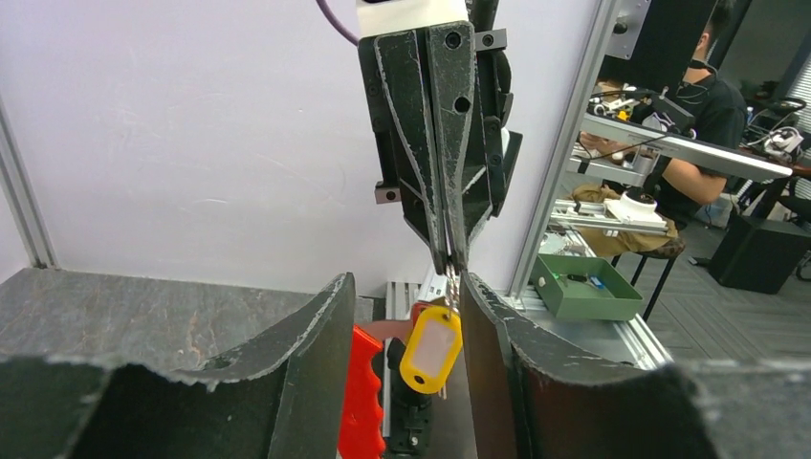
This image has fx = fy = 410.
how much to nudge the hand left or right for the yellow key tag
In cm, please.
right 1.1 cm
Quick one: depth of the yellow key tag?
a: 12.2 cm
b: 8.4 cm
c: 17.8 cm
c
